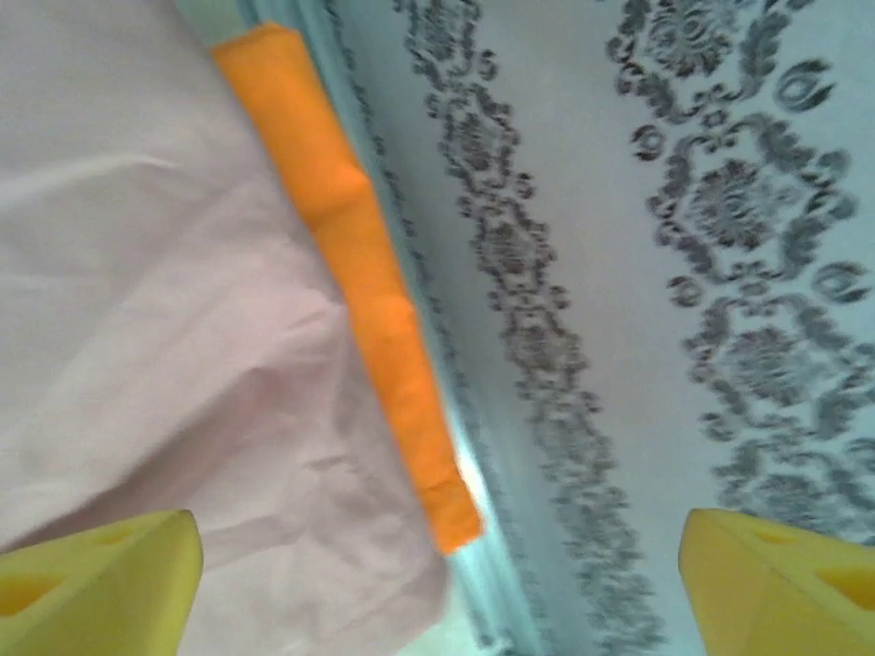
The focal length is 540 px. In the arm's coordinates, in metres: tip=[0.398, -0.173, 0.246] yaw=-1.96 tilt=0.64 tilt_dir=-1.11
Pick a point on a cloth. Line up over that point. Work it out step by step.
Cloth: at (265, 64)
Spot straight below the gripper: (290, 426)
Gap right in the picture ≈ -0.006 m
Gap up in the picture ≈ 0.159 m
Picture right, in the arm's axes = (cos(yaw), sin(yaw)) = (cos(-1.96), sin(-1.96)) = (-0.379, -0.925)
Picture up, in the arm's axes = (-sin(yaw), cos(yaw)) = (0.925, -0.379)
Move = gap right · picture right + gap up · picture up = -0.006 · (-0.379, -0.925) + 0.159 · (0.925, -0.379) = (0.149, -0.055) m
Goal = tip + move = (0.398, -0.173) + (0.149, -0.055) = (0.547, -0.228) m
Length of the move = √(0.149² + (-0.055)²) = 0.159 m
Lined up to begin with (within 0.02 m)? 0.159 ≥ 0.02, so no
